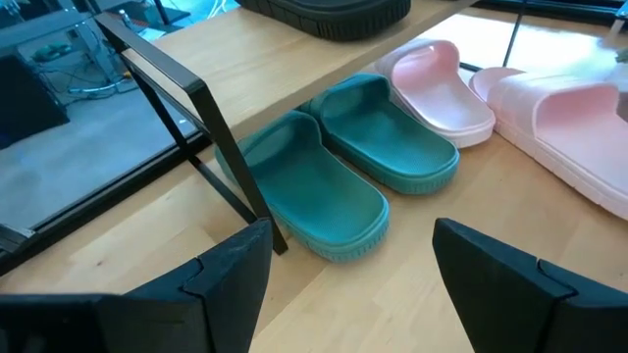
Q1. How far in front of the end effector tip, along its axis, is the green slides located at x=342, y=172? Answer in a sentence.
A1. Along the tool axis, the green slides located at x=342, y=172 sits beyond the tool tip by 208 mm.

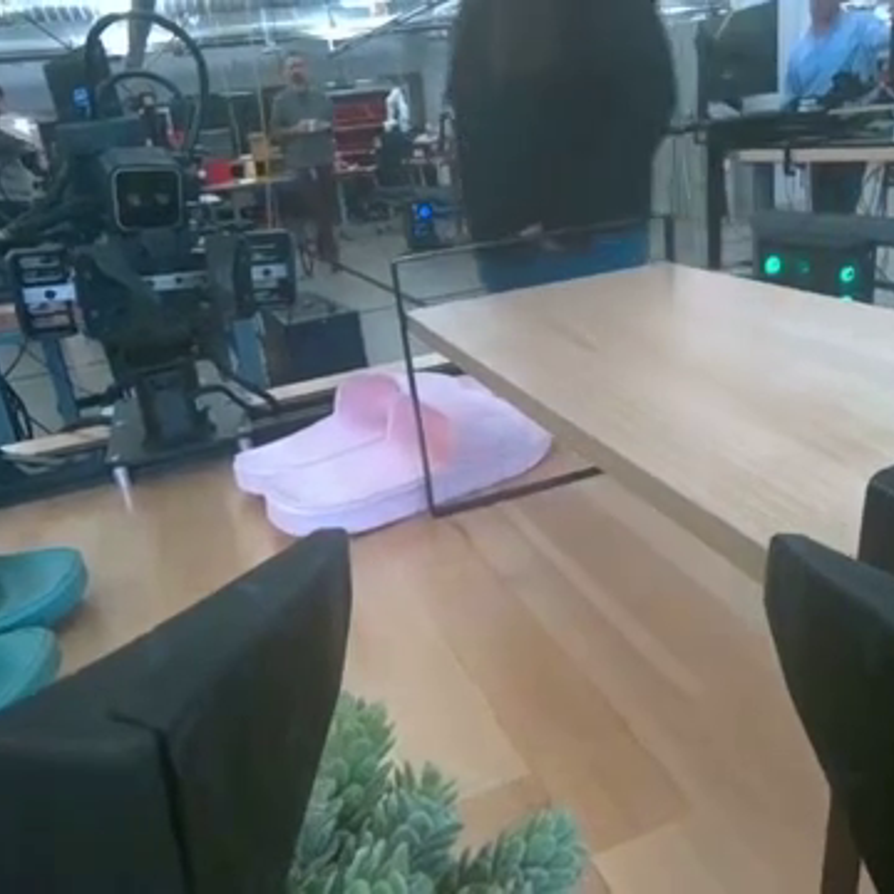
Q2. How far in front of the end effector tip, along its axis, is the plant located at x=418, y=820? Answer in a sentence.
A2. Along the tool axis, the plant located at x=418, y=820 sits beyond the tool tip by 34 mm.

